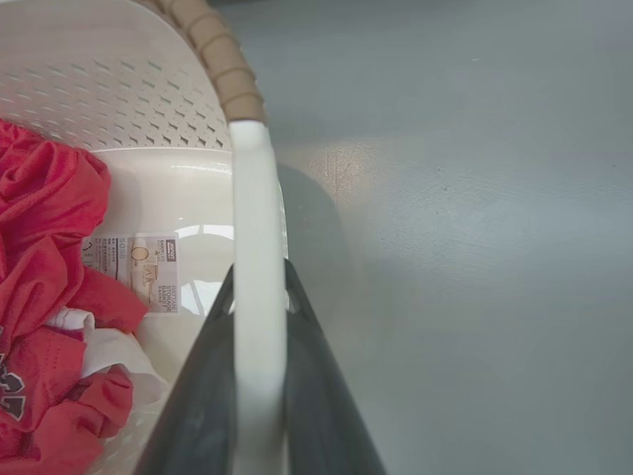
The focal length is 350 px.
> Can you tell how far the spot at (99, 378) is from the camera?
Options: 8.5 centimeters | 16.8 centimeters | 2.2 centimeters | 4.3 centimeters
16.8 centimeters
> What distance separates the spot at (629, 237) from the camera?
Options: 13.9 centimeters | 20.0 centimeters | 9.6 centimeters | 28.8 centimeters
20.0 centimeters
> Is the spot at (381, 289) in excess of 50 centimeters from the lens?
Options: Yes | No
No
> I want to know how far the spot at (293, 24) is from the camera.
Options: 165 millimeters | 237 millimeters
237 millimeters
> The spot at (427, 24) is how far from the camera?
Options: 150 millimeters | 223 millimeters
223 millimeters
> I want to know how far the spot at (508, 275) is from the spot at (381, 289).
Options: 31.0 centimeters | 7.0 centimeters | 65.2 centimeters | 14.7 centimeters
7.0 centimeters
